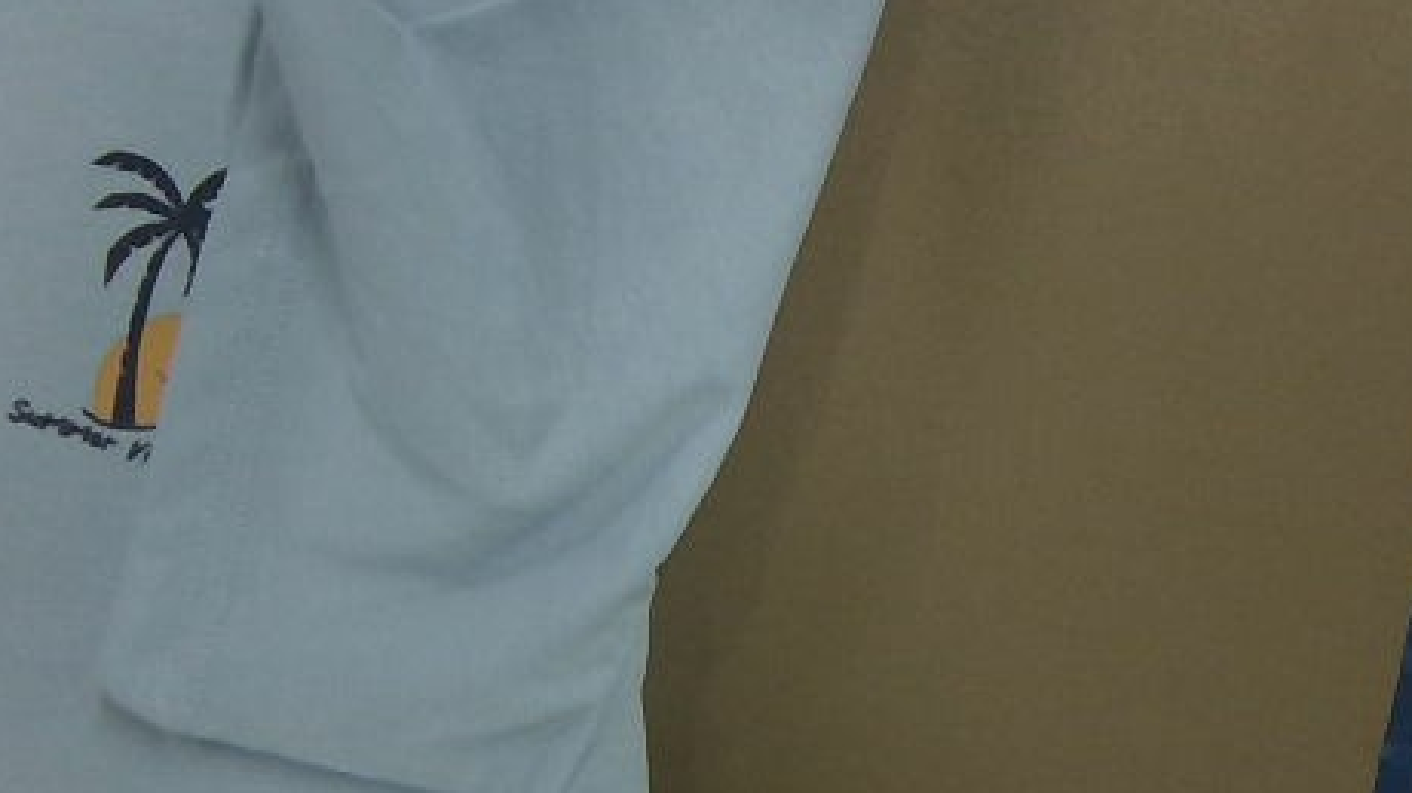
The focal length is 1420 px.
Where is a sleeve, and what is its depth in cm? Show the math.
Pixel: (509, 228)
Edges: (209, 238), (754, 367)
Span in the image = √((754 - 209)² + (367 - 238)²) = 560 px
True span ≈ 12.1 cm
Depth = focal length · true span / span in the image = 1420 · 12.1 / 560 = 30.7 cm
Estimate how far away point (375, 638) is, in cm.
30.5
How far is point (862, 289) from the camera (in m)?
0.317
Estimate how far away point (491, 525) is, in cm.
30.4
